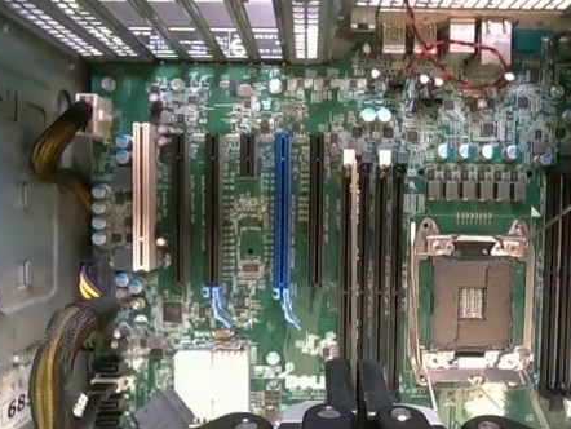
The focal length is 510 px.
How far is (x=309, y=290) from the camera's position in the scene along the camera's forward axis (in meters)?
0.306

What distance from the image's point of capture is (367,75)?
302mm

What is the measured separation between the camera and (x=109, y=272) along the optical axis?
0.304m

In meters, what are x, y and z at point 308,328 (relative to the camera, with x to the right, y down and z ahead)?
(0.014, 0.069, 0.307)

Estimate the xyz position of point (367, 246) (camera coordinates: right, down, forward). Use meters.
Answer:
(0.049, 0.019, 0.302)

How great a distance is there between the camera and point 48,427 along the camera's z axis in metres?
0.232

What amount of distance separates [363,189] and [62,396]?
0.190 m

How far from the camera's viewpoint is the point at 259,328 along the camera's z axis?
308mm

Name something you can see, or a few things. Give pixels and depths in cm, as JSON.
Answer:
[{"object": "CPU socket", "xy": [473, 303], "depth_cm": 30.2}, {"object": "motherboard", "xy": [244, 244], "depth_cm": 30.8}]

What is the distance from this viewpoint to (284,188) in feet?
0.979

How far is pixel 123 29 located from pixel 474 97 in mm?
199

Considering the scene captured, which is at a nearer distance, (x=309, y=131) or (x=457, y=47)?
(x=457, y=47)

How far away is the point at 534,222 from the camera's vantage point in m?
0.301

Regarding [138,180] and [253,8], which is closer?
[253,8]

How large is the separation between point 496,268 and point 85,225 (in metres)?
0.250

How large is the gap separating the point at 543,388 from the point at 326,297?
0.476 feet

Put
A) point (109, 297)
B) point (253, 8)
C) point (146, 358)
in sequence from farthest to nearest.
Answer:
1. point (146, 358)
2. point (109, 297)
3. point (253, 8)

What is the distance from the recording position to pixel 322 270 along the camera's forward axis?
30.2 centimetres
